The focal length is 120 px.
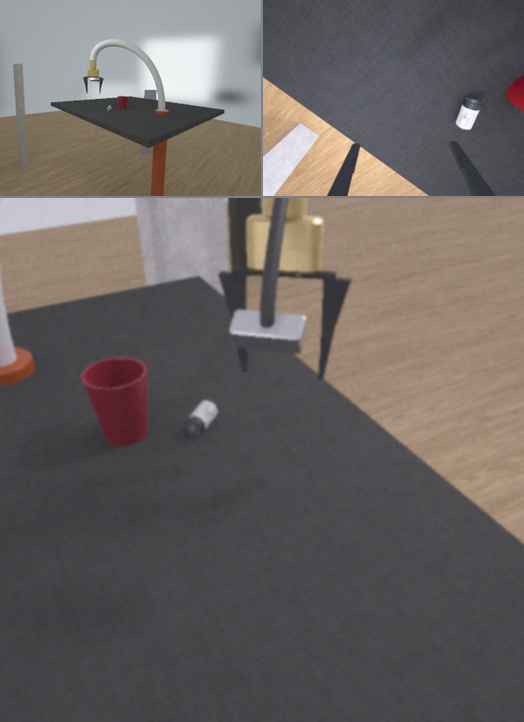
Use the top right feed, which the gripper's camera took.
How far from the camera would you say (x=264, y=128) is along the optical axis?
1.42 m

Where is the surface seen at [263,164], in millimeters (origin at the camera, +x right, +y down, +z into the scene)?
(-1005, 516, 964)

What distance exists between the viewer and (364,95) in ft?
0.70

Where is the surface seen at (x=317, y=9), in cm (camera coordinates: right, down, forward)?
(-9.8, -11.4, 16.1)

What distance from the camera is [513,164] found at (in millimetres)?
287

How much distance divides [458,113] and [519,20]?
0.502ft

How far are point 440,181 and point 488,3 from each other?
0.37 m

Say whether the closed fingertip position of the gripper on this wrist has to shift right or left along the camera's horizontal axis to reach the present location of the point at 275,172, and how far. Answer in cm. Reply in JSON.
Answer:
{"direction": "left", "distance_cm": 94.4}

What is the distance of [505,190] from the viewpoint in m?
0.33

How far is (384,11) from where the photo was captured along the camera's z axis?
0.530 ft

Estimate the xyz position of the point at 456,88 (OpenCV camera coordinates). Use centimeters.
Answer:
(10.4, -1.7, 20.7)

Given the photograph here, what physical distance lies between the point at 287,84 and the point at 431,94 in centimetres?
24.1

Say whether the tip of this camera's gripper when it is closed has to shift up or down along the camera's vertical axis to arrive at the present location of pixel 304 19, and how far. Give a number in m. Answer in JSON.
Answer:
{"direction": "up", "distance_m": 0.146}

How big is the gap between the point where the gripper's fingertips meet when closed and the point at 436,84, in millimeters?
126

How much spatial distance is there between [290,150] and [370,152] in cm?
131.0

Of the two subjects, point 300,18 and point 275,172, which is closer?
point 300,18

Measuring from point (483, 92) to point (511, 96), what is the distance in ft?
0.14

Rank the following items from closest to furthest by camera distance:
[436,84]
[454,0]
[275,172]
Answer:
[454,0], [436,84], [275,172]

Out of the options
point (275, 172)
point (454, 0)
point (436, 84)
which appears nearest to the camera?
point (454, 0)

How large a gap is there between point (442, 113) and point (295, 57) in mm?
257

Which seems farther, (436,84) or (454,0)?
(436,84)

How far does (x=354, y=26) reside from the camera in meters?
0.17

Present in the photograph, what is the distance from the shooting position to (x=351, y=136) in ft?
0.84

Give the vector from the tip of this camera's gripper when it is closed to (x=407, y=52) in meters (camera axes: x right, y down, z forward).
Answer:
(0.010, -0.109, 0.069)

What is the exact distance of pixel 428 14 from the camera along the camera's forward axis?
0.16 metres

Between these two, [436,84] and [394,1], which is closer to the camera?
[394,1]

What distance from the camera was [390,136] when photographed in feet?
0.83
